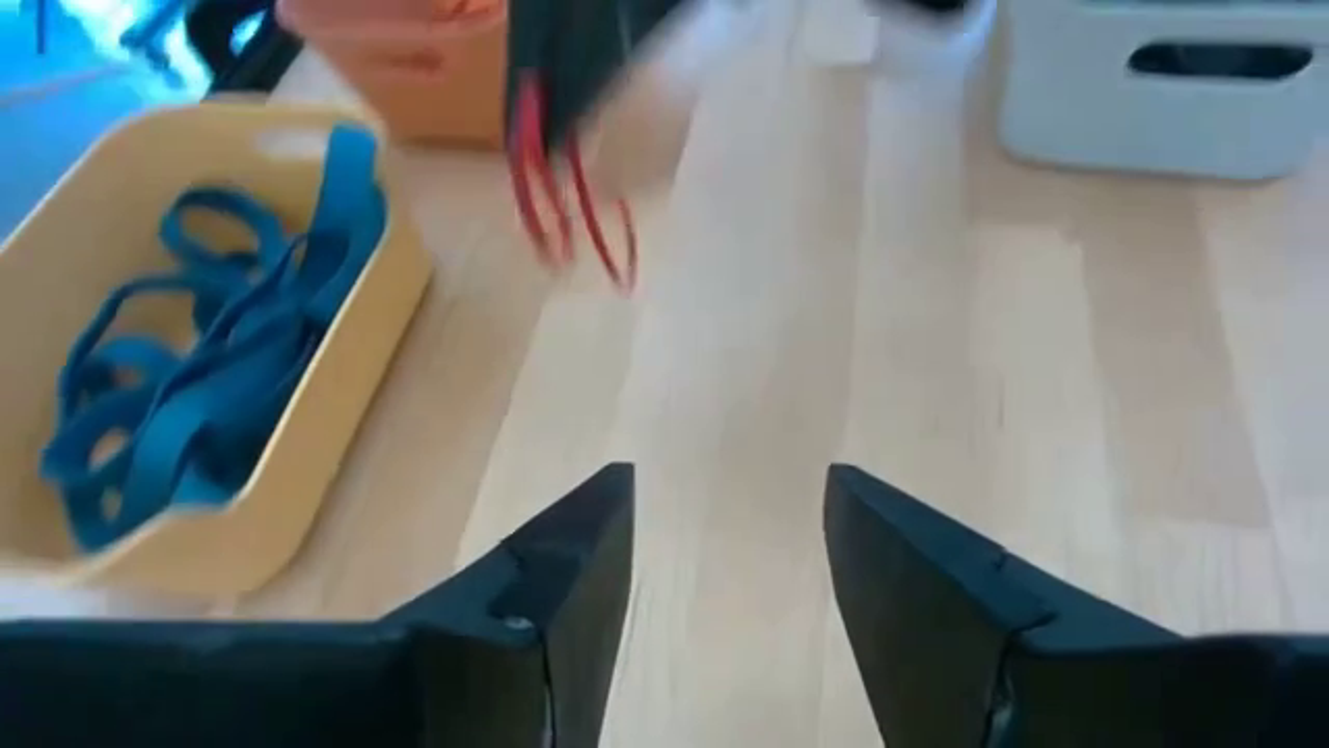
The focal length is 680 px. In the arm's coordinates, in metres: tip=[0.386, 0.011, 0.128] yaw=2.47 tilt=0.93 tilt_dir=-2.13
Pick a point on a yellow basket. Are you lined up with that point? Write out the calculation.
Yellow basket: at (86, 246)
Where the gripper would land if lowered straight down: (764, 659)
Gap right in the picture ≈ -0.280 m
Gap up in the picture ≈ 0.163 m
Picture right, in the arm's axes = (cos(yaw), sin(yaw)) = (cos(2.47), sin(2.47)) = (-0.783, 0.622)
Picture up, in the arm's axes = (-sin(yaw), cos(yaw)) = (-0.622, -0.783)
Move = gap right × picture right + gap up × picture up = -0.280 × (-0.783, 0.622) + 0.163 × (-0.622, -0.783) = (0.118, -0.302) m
Goal = tip + move = (0.386, 0.011) + (0.118, -0.302) = (0.504, -0.291) m
Length of the move = √(0.118² + (-0.302)²) = 0.324 m
Lined up (within 0.02 m)? 0.324 ≥ 0.02, so no
